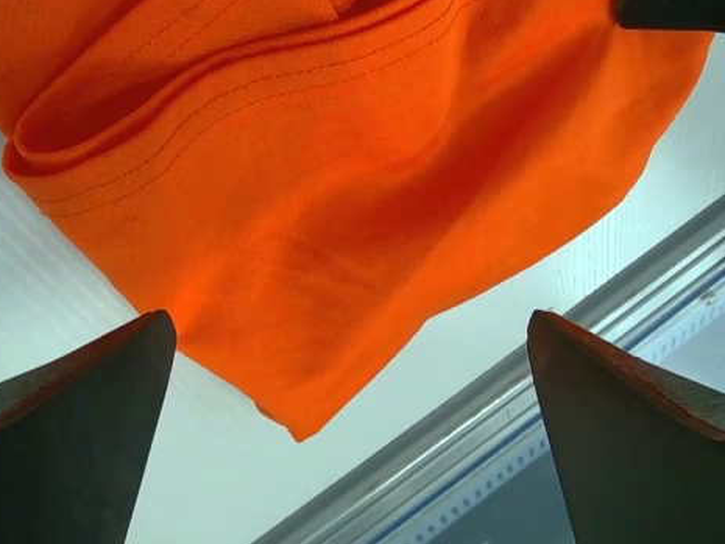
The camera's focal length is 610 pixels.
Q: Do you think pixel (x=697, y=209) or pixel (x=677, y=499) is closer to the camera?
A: pixel (x=677, y=499)
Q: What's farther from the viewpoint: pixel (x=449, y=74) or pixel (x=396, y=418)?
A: pixel (x=396, y=418)
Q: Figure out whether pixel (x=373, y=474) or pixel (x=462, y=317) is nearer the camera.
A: pixel (x=462, y=317)
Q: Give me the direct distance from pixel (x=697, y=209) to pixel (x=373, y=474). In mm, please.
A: 272
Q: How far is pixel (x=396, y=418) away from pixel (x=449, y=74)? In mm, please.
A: 215
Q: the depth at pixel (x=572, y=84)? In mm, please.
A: 227
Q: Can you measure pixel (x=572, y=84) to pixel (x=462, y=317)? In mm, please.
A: 141
